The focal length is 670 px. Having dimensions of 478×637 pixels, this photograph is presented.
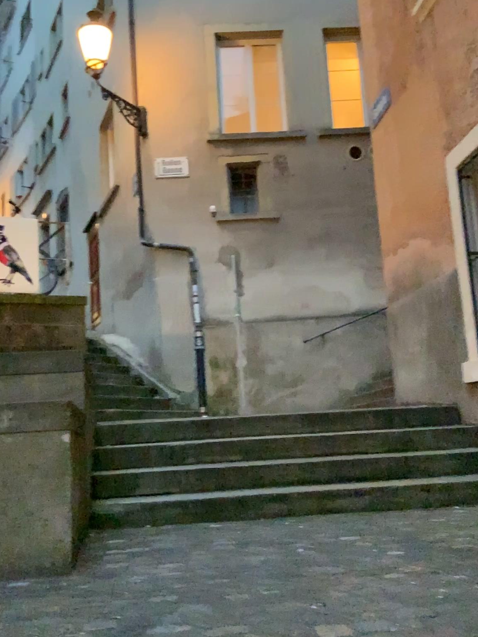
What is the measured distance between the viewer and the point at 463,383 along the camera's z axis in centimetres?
489

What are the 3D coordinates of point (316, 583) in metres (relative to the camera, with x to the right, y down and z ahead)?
(0.24, 0.83, 2.09)

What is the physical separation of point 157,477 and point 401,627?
2826 mm

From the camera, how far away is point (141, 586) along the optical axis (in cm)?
217

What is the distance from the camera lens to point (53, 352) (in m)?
3.85

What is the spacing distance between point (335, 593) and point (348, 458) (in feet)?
8.16

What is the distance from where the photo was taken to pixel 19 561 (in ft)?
8.10

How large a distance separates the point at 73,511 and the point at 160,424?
7.54 ft

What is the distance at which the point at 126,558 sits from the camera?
2.71 metres

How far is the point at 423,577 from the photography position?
2.11m

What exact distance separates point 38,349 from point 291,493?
1.73 m

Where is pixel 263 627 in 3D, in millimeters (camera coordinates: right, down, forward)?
(61, 761, 1637)

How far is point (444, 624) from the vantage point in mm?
1606

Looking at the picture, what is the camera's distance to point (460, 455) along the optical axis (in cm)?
444

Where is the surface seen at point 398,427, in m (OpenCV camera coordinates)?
(1.14, 0.78, 4.79)

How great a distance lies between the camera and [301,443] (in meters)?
4.64
